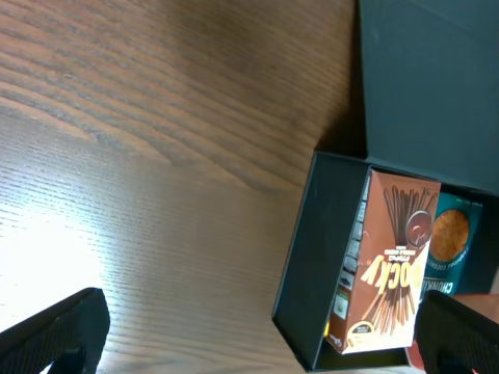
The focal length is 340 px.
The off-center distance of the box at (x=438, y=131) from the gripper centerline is 16 cm right.
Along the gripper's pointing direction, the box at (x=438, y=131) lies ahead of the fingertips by 22 cm.
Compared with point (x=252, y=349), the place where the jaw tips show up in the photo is higher.
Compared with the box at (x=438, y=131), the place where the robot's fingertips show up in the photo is lower.
